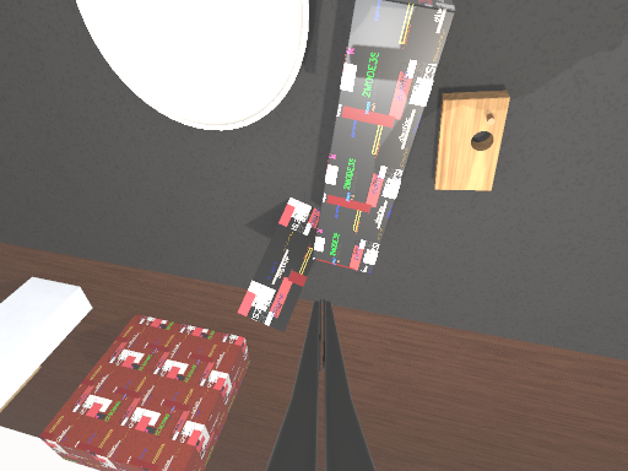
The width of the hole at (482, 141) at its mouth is 16 millimetres.
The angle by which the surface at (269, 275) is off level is 58°.
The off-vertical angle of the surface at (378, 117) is 90°.
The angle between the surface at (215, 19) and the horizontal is 0°.
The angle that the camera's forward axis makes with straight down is 41°.
